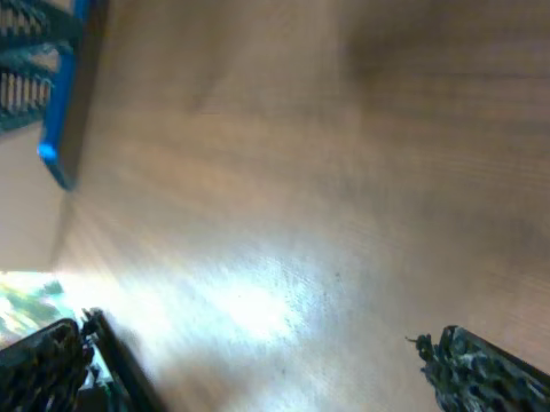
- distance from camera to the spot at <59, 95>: 19.1 cm.
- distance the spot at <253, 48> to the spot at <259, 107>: 6.2 cm.
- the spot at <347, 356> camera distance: 22.4 cm.
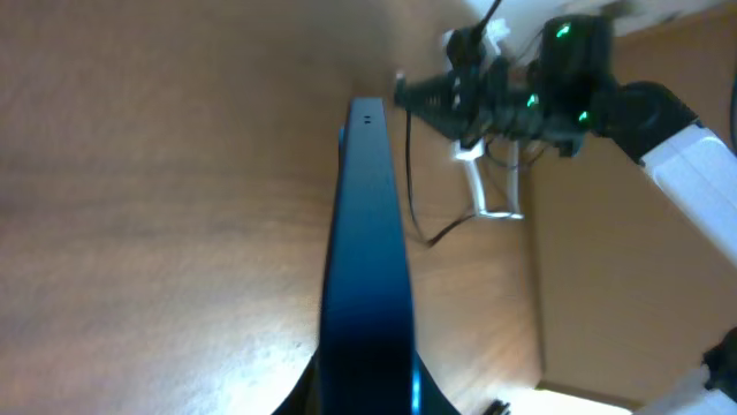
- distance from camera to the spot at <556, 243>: 92.7 cm.
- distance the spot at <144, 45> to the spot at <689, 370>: 105.6 cm.
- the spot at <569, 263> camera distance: 91.0 cm.
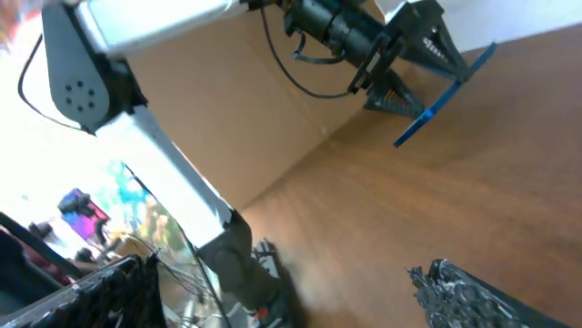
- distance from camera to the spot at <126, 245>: 234.8 cm.
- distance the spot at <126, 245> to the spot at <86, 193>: 55.7 cm.
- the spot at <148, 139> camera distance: 36.2 cm.
